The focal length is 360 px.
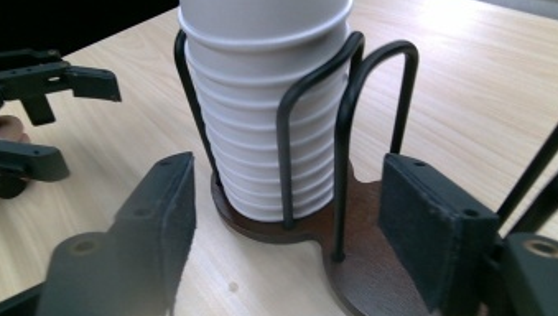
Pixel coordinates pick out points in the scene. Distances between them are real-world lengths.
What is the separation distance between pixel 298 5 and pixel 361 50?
0.161 feet

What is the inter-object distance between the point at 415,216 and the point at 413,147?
226mm

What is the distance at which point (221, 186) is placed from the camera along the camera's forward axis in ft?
0.874

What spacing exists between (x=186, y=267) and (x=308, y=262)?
8.1cm

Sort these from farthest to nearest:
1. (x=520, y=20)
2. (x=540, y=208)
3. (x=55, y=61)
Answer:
(x=520, y=20)
(x=55, y=61)
(x=540, y=208)

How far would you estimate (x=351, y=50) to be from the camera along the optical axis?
0.554ft

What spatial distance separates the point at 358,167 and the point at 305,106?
12.4 cm

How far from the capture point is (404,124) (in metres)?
0.212

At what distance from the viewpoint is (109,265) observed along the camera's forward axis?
0.059m

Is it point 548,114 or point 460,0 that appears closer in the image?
point 548,114

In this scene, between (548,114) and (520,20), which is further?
(520,20)

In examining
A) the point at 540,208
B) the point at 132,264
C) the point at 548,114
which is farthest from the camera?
the point at 548,114

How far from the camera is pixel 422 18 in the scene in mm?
439

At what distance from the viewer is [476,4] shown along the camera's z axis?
453 millimetres

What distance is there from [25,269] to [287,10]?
0.251 metres

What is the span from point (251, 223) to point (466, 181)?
16.2 cm

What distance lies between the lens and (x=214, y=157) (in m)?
0.230

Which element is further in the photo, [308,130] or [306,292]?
[306,292]

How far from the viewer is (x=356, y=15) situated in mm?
458

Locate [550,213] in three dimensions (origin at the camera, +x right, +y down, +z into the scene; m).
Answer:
(0.088, 0.018, 0.121)

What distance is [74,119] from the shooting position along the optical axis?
0.358 metres

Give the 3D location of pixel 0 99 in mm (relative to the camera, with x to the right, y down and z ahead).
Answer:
(-196, -41, 238)

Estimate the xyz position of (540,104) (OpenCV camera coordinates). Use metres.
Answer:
(0.225, -0.046, 0.322)
